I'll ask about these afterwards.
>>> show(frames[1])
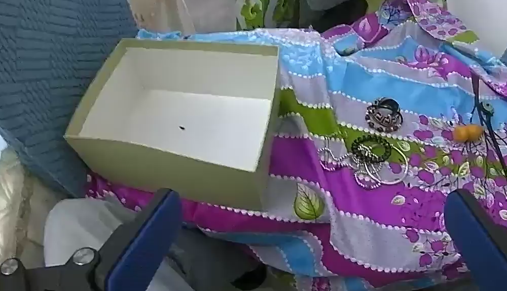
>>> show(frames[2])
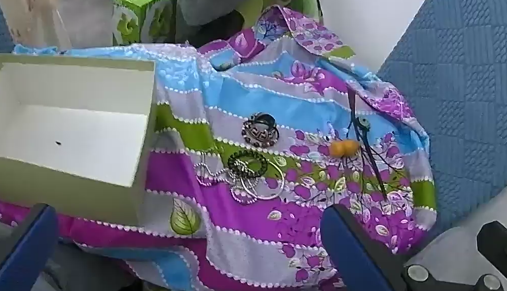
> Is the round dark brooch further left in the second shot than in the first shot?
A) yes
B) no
A
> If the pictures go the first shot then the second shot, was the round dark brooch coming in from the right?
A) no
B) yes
B
